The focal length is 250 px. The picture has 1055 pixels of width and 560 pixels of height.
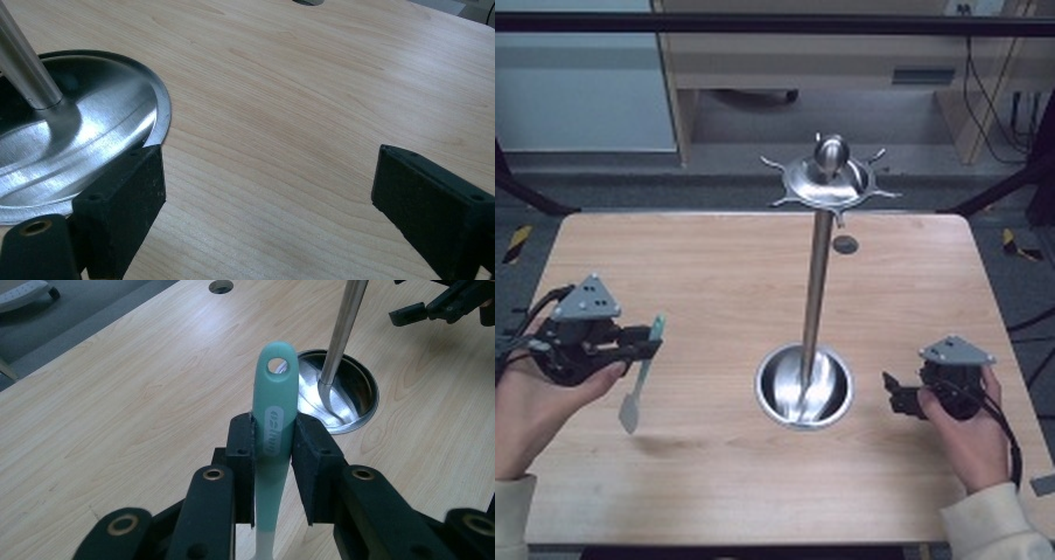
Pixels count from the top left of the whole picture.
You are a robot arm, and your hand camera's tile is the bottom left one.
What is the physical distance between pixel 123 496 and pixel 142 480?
2.7 cm

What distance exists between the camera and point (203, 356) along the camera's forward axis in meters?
0.40

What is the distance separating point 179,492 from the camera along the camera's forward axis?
0.955ft

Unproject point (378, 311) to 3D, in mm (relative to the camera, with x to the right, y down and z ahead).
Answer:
(228, -187, 431)

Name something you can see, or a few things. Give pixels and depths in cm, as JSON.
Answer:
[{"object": "small utensil", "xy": [272, 414], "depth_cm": 9.7}]

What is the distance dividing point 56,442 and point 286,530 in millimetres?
314

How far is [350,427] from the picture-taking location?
318 millimetres

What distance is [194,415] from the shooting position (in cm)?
34.4

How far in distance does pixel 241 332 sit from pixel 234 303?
7.8cm

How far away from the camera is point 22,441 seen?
0.34m

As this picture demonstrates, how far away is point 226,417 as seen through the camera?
1.115 feet

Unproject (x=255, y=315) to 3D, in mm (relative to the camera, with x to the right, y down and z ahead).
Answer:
(15, -183, 443)

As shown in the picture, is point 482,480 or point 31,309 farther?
point 31,309

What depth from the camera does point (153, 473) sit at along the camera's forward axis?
0.30m

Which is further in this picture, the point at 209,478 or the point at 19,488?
the point at 19,488

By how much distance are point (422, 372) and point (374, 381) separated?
0.242 feet

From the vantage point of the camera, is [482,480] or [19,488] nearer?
[482,480]

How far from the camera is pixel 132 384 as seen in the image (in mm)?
378
